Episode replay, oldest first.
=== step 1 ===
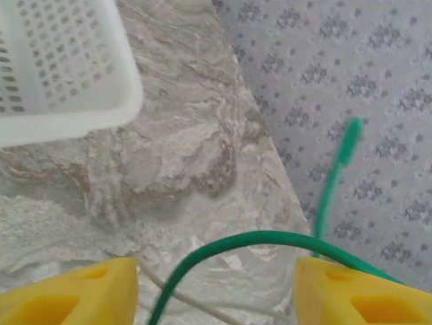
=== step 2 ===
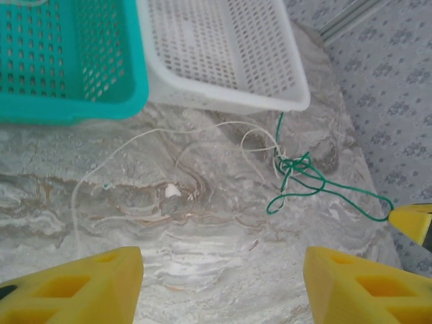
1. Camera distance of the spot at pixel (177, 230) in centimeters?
around 32.1 cm
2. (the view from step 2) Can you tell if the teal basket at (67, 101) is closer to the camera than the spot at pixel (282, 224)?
yep
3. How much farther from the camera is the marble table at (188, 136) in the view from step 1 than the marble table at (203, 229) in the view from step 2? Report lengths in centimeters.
12.3 cm
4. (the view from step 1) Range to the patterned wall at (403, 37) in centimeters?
around 55.1 cm
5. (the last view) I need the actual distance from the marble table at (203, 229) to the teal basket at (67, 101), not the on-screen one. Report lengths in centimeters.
around 22.1 cm
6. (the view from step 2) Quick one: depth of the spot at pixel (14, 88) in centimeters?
around 25.9 cm
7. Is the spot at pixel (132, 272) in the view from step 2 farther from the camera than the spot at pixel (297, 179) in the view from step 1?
nope
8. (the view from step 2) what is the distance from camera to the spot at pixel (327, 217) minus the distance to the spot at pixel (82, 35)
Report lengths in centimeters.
around 21.9 cm
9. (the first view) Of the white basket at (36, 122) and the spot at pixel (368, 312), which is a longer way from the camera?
the white basket at (36, 122)
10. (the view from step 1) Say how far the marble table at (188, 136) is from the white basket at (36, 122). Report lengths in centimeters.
around 27.4 cm
